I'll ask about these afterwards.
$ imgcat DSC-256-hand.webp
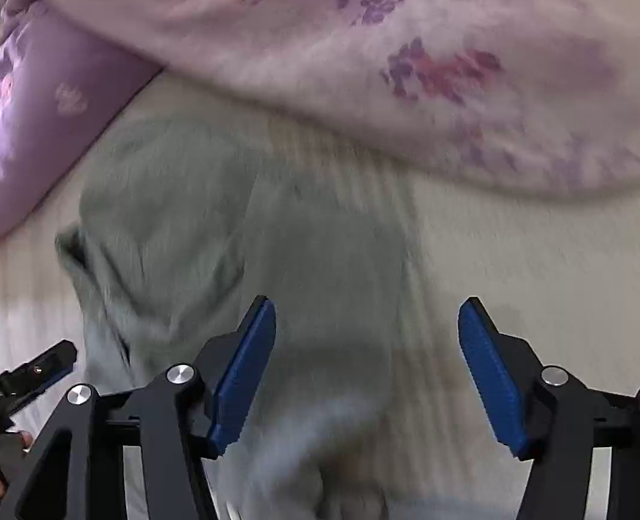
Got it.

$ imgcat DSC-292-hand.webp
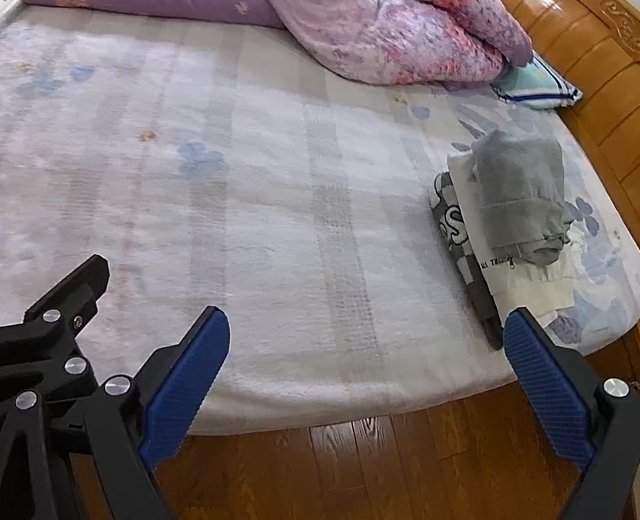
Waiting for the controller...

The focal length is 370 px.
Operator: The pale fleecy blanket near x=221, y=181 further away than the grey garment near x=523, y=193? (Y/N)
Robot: Y
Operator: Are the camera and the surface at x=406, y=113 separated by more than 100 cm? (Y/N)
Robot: N
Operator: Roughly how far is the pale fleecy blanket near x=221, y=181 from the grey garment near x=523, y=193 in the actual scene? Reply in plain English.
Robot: Measured point to point, the pale fleecy blanket near x=221, y=181 and the grey garment near x=523, y=193 are 50.2 cm apart.
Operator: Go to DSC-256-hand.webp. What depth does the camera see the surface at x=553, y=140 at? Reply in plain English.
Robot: The depth of the surface at x=553, y=140 is 14.6 cm.
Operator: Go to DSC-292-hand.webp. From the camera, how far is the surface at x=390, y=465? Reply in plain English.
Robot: The surface at x=390, y=465 has a depth from the camera of 93.3 cm.
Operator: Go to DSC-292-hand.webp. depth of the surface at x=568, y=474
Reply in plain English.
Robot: The camera sees the surface at x=568, y=474 at a depth of 102.1 cm.
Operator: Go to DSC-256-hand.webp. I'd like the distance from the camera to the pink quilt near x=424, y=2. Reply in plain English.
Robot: The pink quilt near x=424, y=2 has a depth from the camera of 14.4 cm.
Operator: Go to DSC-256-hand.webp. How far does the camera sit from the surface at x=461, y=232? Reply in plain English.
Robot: Along the camera's viewing axis, the surface at x=461, y=232 is 18.0 cm out.
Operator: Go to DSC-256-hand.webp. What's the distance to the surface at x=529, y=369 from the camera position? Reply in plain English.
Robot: The depth of the surface at x=529, y=369 is 8.1 cm.
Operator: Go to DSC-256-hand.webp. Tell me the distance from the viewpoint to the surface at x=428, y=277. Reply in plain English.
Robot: The estimated depth of the surface at x=428, y=277 from the camera is 18.8 cm.
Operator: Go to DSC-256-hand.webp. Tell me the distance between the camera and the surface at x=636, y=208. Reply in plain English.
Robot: The camera depth at the surface at x=636, y=208 is 13.2 cm.
